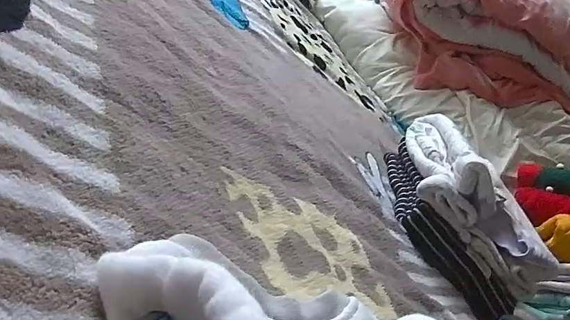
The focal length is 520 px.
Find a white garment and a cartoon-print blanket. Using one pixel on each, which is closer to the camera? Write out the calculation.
White garment: at (462, 185), depth ≈ 48.7 cm
Cartoon-print blanket: at (34, 66), depth ≈ 17.8 cm
Comparison: 17.8 < 48.7
Answer: cartoon-print blanket
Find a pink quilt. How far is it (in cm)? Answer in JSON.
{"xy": [496, 28], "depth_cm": 91.3}
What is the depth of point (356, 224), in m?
0.393
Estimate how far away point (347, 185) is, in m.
0.425
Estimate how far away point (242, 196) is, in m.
0.274
